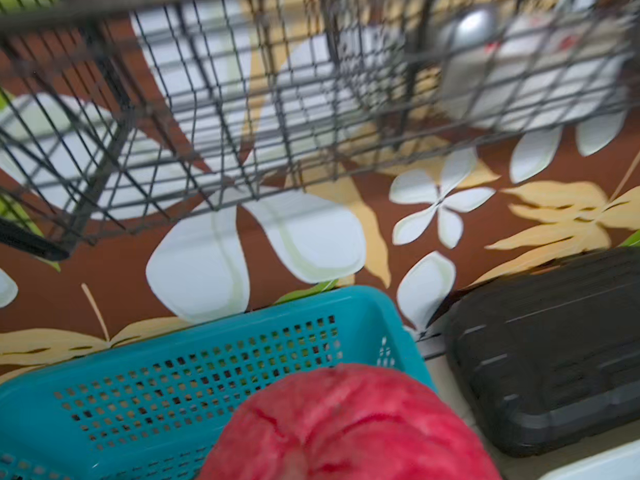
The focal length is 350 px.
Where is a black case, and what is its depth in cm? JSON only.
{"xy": [584, 345], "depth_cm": 29.0}
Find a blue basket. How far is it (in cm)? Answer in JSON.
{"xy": [80, 447], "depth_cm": 32.4}
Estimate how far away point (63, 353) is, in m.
0.31
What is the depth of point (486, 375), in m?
0.29
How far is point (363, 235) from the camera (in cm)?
30.8
